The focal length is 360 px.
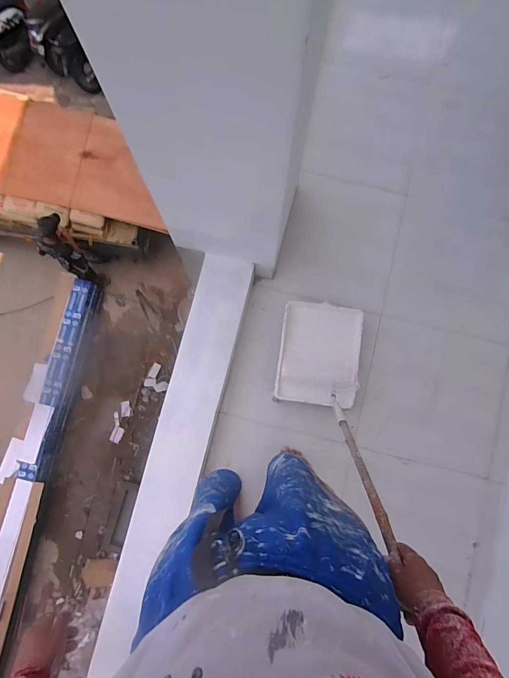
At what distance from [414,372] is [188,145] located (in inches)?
42.74

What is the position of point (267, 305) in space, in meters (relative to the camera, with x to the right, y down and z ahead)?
(0.049, -0.118, 1.365)

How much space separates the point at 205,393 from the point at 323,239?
29.26 inches

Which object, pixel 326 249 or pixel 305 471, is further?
pixel 326 249

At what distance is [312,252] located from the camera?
4.732 feet

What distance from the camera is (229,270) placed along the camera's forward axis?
1.26 metres

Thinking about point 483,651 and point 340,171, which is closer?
point 483,651

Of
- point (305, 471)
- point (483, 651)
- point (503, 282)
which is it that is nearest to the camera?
point (483, 651)

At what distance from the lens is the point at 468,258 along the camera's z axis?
4.623 feet

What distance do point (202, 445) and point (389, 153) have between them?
134.4 cm

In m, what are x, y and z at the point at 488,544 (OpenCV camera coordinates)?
(0.784, 0.689, 1.140)

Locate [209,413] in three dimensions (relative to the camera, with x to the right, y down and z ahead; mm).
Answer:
(-148, 253, 1191)

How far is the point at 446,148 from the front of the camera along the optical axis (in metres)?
1.50

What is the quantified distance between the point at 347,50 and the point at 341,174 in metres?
0.49

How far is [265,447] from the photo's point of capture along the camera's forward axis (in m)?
1.25

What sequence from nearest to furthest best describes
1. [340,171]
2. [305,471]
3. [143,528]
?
[305,471] → [143,528] → [340,171]

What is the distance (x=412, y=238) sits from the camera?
4.752ft

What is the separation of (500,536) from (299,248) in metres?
1.21

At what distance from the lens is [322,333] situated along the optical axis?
1218 mm

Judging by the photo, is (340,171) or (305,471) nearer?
(305,471)

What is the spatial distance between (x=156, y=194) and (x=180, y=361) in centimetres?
51.8

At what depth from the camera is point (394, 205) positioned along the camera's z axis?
1373 mm

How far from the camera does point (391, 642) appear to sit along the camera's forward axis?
29.4 cm
